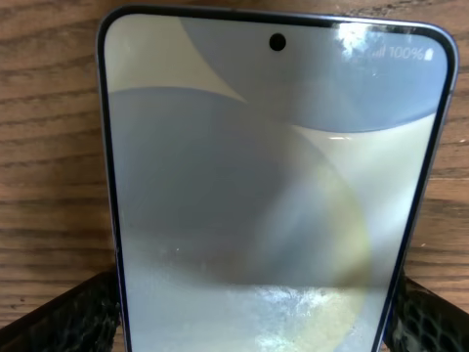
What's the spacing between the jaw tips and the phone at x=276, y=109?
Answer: approx 0.055 metres
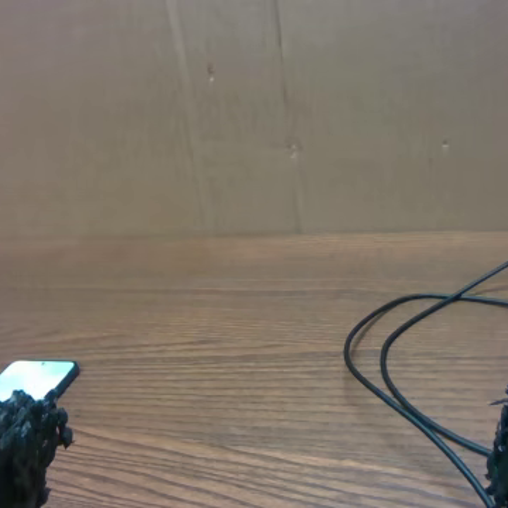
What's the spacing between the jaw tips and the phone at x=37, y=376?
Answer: approx 0.399 metres
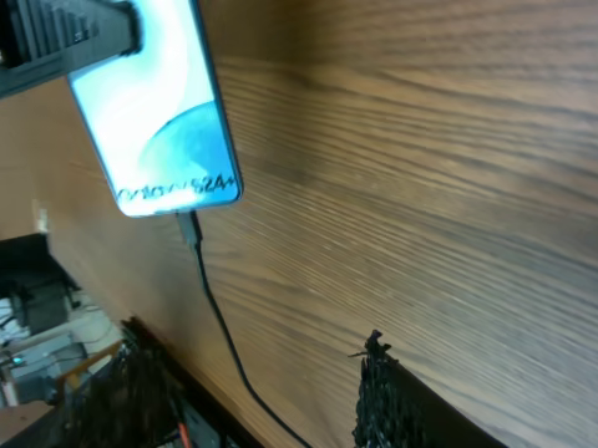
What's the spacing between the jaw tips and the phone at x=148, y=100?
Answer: approx 0.145 metres
